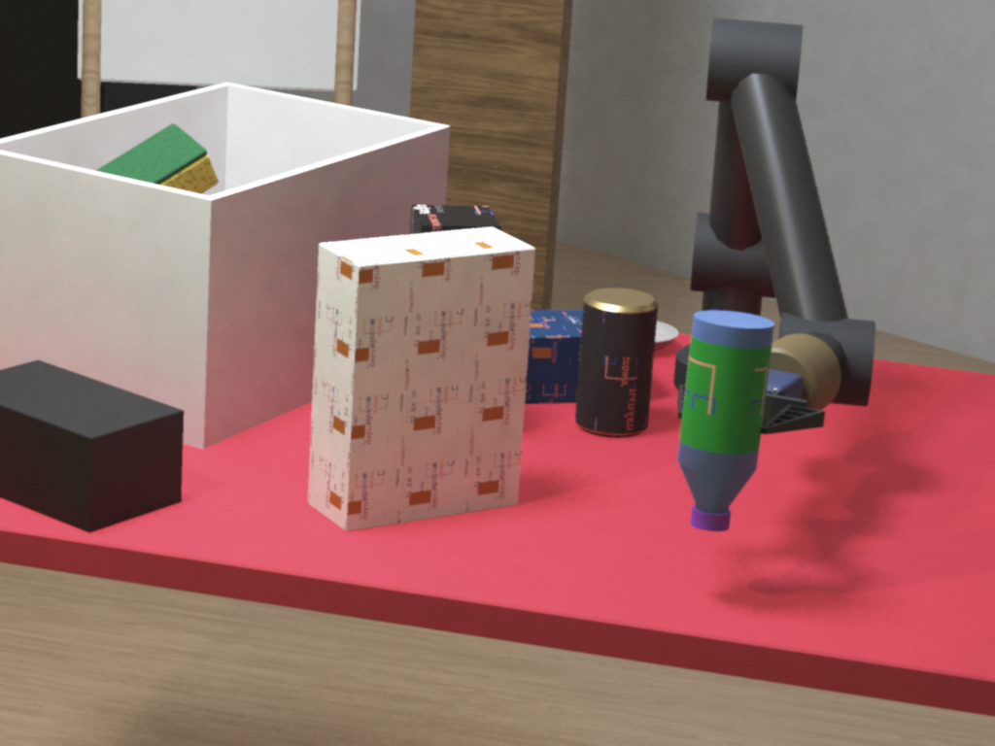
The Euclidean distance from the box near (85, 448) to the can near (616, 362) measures 0.52 meters.
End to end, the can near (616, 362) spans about 0.13 meters.
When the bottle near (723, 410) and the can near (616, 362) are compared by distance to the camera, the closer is the bottle.
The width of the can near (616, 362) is 0.07 meters.
